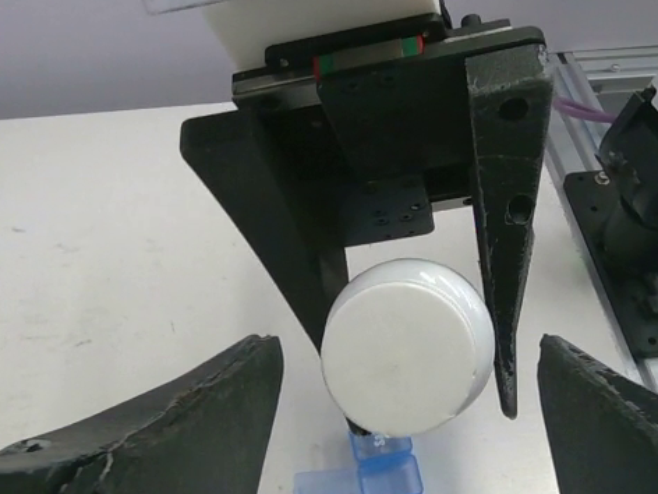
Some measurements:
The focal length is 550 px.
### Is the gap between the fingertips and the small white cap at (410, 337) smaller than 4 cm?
Yes.

